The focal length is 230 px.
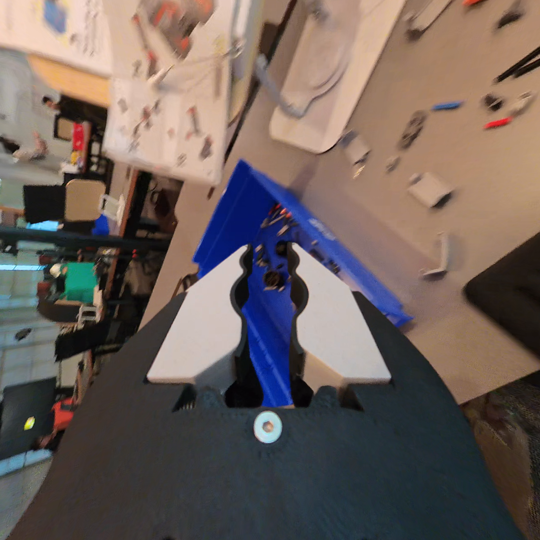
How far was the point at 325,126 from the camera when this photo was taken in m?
0.340

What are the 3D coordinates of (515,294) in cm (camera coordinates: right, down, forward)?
(20.2, 2.0, 18.6)

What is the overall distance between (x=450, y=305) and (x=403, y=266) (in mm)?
60

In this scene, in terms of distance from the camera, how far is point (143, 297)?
2.531 m

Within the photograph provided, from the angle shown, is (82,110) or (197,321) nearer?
(197,321)

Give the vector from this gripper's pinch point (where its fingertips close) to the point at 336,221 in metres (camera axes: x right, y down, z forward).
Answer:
(0.096, -0.055, 0.176)

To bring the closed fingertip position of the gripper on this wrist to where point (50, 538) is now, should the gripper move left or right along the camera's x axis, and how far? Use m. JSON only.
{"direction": "left", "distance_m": 0.035}

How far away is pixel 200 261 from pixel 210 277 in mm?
347

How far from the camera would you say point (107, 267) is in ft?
7.268

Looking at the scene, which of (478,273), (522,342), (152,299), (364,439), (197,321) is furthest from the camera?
(152,299)

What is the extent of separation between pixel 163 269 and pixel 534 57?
3.159 feet

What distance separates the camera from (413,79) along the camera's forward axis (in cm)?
26.1

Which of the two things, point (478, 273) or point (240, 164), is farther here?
point (240, 164)

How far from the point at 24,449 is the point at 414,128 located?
6.842 m

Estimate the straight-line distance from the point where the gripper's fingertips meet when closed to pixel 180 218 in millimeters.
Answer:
649

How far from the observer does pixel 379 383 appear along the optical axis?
62 millimetres

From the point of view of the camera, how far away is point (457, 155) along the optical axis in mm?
231

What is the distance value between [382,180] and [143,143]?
0.285 meters

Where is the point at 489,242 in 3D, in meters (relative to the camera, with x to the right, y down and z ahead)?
(0.206, -0.026, 0.213)

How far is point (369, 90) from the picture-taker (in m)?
0.297

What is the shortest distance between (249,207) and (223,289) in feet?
1.052

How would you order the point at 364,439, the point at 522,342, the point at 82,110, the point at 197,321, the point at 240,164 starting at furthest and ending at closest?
the point at 82,110 > the point at 240,164 > the point at 522,342 > the point at 197,321 > the point at 364,439

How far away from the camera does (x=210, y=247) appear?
16.53 inches

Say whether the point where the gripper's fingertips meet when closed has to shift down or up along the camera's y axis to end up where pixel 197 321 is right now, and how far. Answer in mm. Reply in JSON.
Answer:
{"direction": "down", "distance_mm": 34}

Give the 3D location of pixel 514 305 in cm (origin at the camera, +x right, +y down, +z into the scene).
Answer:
(20.1, 2.9, 18.6)

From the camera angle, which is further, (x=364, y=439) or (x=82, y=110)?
(x=82, y=110)

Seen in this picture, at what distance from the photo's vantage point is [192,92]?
231 mm
